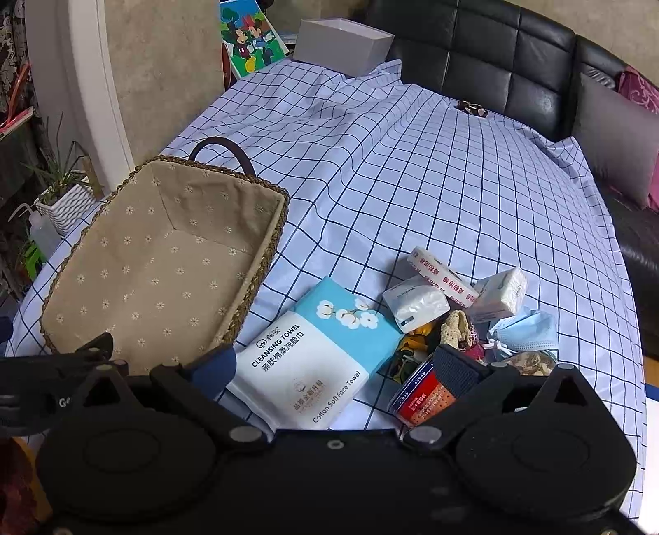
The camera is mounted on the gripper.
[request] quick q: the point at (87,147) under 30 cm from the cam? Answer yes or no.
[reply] No.
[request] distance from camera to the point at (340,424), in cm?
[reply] Approx. 25.9 cm.
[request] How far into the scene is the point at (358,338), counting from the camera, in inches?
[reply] Approx. 10.5 in.
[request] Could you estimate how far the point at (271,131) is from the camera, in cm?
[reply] Approx. 49.5 cm.
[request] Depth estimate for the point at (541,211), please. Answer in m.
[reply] Approx. 0.451 m.
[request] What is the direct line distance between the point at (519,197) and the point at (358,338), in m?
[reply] Approx. 0.407 m.
